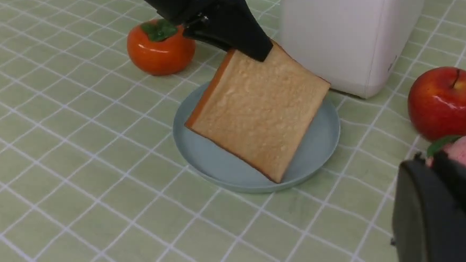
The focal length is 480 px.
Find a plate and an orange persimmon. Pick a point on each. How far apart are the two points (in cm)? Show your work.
Plate: at (215, 164), depth ≈ 52.2 cm
Orange persimmon: at (161, 50), depth ≈ 61.9 cm
Offset across the image ≈ 14.9 cm
Depth offset = 61.9 - 52.2 = 9.7 cm
Straight-line distance = √(offset across the image² + depth offset²) = √(14.9² + 9.7²) = 17.8 cm
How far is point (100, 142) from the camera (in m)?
0.563
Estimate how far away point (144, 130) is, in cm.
57.6
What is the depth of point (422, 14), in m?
0.755
